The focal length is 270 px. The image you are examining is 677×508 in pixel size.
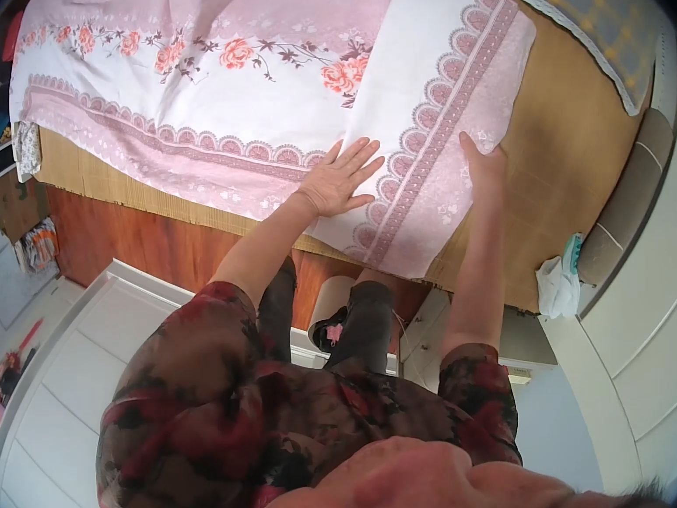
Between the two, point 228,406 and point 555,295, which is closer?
point 228,406

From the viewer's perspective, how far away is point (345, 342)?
0.653 metres

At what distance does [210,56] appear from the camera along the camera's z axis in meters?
0.345

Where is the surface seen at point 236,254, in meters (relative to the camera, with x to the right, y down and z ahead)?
(-0.131, 0.000, 0.328)

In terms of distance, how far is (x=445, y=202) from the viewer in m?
0.424

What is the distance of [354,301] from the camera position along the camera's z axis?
2.405 feet

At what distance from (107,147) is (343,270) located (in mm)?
918

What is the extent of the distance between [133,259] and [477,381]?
1.648 m

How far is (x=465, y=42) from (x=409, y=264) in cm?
40.4

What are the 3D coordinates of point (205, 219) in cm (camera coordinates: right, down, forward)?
(-30.4, -8.2, 56.0)

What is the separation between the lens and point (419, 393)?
0.280 m

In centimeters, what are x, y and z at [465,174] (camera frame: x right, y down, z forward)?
(20.5, -12.9, 38.9)

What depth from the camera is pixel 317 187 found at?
459mm

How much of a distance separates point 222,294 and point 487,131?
45.4cm

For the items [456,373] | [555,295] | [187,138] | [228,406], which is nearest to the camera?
[228,406]

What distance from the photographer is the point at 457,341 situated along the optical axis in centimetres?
33.6

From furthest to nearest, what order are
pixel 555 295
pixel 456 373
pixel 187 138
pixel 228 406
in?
pixel 555 295
pixel 187 138
pixel 456 373
pixel 228 406

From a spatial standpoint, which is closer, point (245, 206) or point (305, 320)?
point (245, 206)

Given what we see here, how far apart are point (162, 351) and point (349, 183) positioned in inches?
15.12

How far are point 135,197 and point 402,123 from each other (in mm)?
625

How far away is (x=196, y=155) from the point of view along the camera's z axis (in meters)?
0.458

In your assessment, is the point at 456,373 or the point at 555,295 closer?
the point at 456,373

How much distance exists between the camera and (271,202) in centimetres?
49.7
